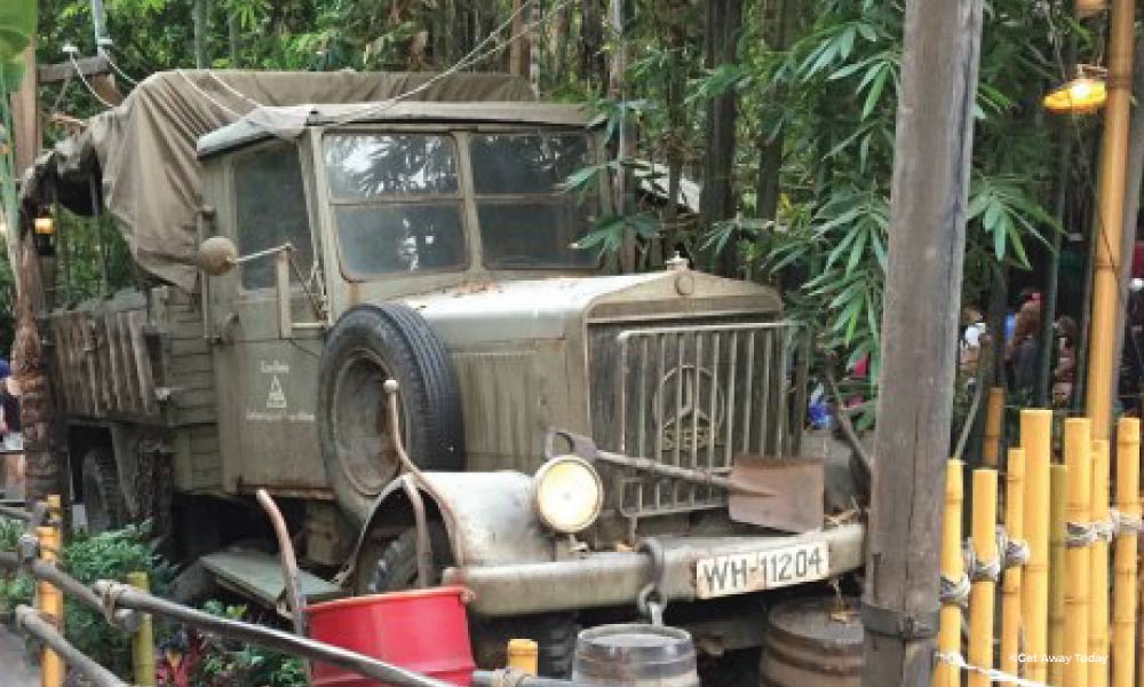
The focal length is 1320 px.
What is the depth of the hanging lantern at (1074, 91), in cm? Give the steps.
Edges: (1043, 98), (1107, 98)
Actual size ≈ 22.8 cm
Apparent size = 1107 - 1043 = 64 px
Distance = focal length · actual size / apparent size = 1320 · 22.8 / 64 = 470.2 cm
